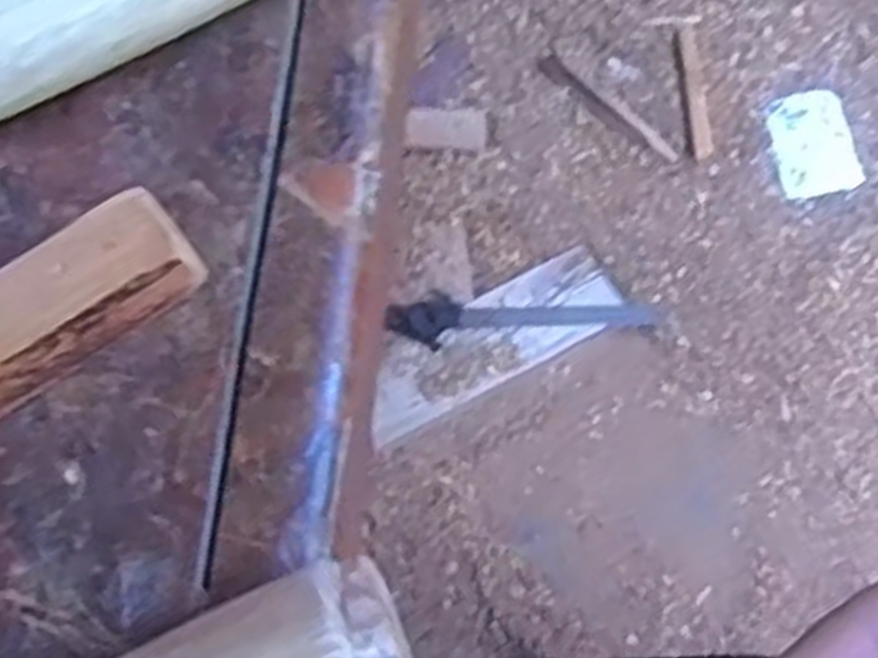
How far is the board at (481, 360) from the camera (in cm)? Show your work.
Opposite edges: (372, 420), (619, 288)
Actual size ≈ 27.9 cm
Size in the image = √((619 - 372)² + (420 - 288)²) = 280 px
Focal length ≈ 1100 px
Depth = focal length × actual size / size in the image = 1100 × 27.9 / 280 = 109.6 cm
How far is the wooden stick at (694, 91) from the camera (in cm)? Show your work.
Opposite edges: (683, 22), (704, 162)
Actual size ≈ 15.3 cm
Size in the image = √((704 - 683)² + (162 - 22)²) = 142 px
Depth = focal length × actual size / size in the image = 1100 × 15.3 / 142 = 118.5 cm
